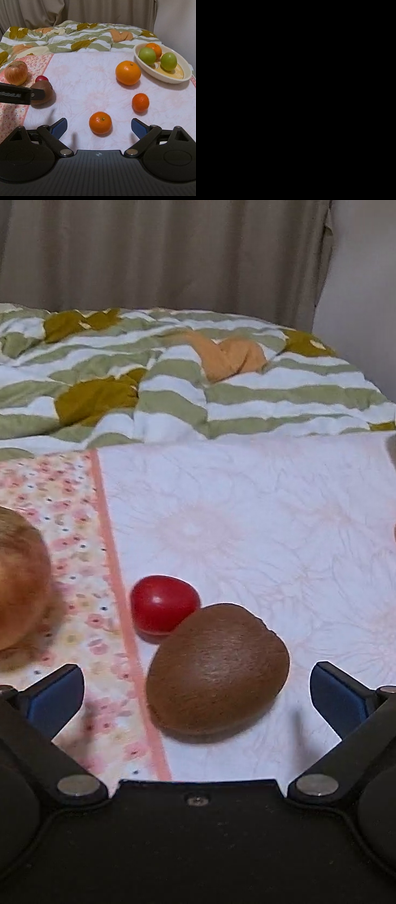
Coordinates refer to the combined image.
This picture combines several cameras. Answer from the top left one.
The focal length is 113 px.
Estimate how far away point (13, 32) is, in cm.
76.0
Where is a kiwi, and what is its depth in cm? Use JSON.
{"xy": [48, 91], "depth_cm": 20.5}
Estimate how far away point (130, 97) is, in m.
0.235
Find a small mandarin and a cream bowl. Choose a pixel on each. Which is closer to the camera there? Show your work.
Small mandarin: at (100, 123), depth ≈ 16.8 cm
Cream bowl: at (163, 75), depth ≈ 22.9 cm
Compare the depths: 16.8 < 22.9
Answer: small mandarin
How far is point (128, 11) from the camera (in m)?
1.114
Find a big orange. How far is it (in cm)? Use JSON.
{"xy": [128, 72], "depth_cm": 22.8}
